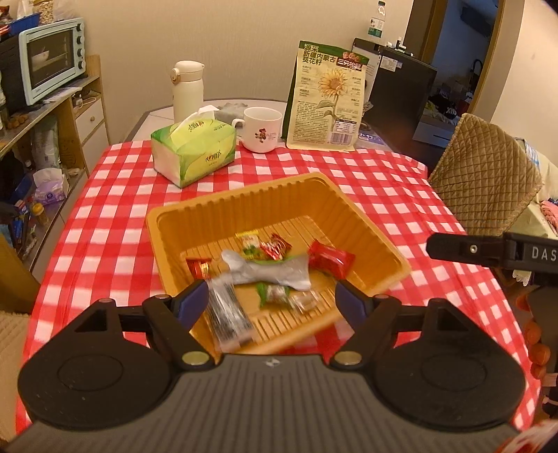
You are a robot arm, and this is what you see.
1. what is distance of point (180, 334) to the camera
It's about 0.070 m away.
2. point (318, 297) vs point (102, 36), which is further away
Point (102, 36) is deeper.
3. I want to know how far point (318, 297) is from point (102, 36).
approx 1.367 m
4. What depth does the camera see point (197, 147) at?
Its depth is about 0.418 m.
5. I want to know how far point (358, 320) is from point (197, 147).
Roughly 0.392 m.
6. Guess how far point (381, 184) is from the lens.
Its depth is about 0.547 m.
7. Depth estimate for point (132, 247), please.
Looks like 0.334 m.
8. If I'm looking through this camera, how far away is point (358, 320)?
Roughly 0.103 m from the viewpoint.
